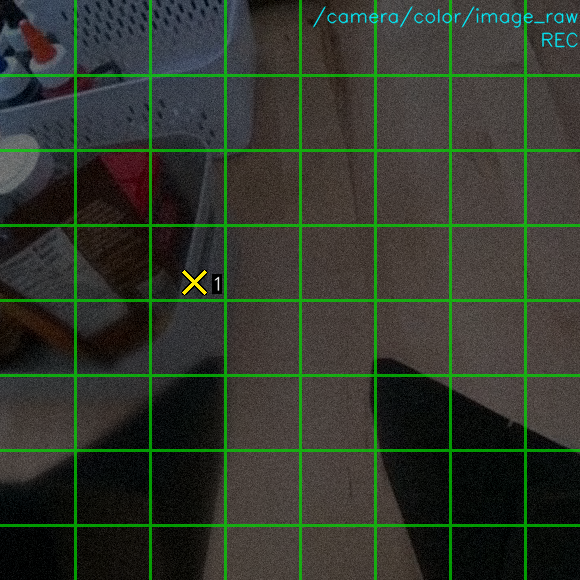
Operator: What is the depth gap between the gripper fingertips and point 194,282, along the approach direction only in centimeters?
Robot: 14.4
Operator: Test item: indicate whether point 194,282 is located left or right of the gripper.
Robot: left
